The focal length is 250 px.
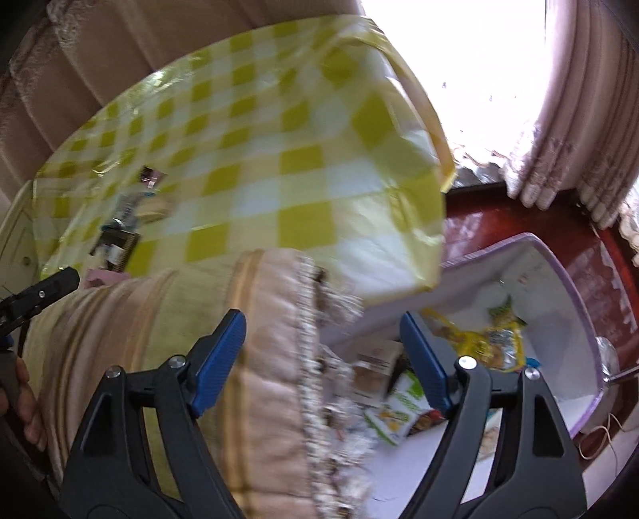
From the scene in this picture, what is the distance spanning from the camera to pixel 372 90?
0.232 m

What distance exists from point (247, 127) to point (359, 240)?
0.316m

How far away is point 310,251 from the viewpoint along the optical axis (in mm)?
221

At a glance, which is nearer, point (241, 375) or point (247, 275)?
point (241, 375)

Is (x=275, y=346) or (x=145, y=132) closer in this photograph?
(x=275, y=346)

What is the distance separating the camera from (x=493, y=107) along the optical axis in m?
0.655

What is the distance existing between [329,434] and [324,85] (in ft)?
1.287

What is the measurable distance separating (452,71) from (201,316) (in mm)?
984

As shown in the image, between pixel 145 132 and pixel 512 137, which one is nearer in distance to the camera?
pixel 145 132

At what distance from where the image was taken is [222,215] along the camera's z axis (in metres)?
0.271

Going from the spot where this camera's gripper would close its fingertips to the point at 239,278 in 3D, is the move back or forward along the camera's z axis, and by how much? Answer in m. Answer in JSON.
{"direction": "forward", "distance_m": 0.022}

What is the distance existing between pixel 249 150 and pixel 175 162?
0.164 m

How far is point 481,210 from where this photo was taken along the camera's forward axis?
0.927 meters

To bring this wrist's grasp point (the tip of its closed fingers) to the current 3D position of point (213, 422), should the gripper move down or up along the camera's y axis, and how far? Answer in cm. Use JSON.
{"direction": "down", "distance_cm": 4.7}

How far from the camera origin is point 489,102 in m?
0.638

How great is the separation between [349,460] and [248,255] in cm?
15.6

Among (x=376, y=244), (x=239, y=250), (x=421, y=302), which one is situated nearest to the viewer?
(x=376, y=244)

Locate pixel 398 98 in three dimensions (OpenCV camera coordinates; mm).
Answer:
(84, -167, 221)

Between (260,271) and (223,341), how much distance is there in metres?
0.074

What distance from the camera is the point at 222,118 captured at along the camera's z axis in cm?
42.5

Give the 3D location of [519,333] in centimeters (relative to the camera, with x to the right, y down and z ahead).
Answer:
(28.0, 11.6, 25.1)

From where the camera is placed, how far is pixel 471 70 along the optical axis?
58.0 cm

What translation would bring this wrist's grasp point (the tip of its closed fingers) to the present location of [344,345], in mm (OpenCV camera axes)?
(27, 79, 161)

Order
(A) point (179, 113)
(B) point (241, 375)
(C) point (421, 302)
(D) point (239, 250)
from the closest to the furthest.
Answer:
(B) point (241, 375), (D) point (239, 250), (C) point (421, 302), (A) point (179, 113)

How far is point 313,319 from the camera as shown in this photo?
0.150 metres

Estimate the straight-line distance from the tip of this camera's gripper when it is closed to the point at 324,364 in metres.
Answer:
0.032

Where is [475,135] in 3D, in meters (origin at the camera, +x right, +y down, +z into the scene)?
(0.621, -0.470, 0.773)
